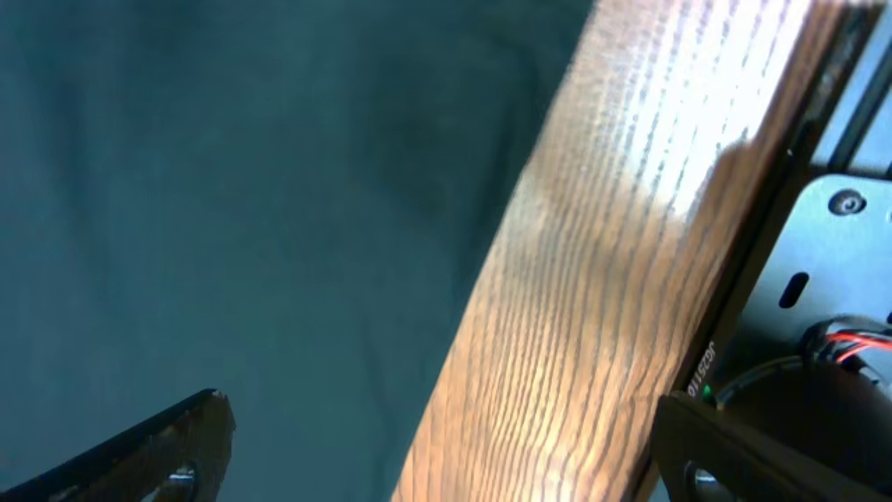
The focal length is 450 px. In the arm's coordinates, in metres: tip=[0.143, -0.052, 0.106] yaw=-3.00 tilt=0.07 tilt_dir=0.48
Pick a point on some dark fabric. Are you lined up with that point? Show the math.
Dark fabric: pixel (265, 148)
Where the gripper would land: (461, 214)
Offset right in the picture ≈ -0.085 m
Offset up in the picture ≈ 0.026 m
Picture right, in the arm's axes = (cos(yaw), sin(yaw)) = (cos(-3.00), sin(-3.00)) = (-0.990, -0.141)
Picture up, in the arm's axes = (-sin(yaw), cos(yaw)) = (0.141, -0.990)
Move = offset right × picture right + offset up × picture up = -0.085 × (-0.990, -0.141) + 0.026 × (0.141, -0.990) = (0.088, -0.014) m
New position = tip + move = (0.143, -0.052) + (0.088, -0.014) = (0.231, -0.066) m
Length of the move = √(0.088² + (-0.014)²) = 0.089 m
Lined up (within 0.02 m)? 0.089 ≥ 0.02, so no
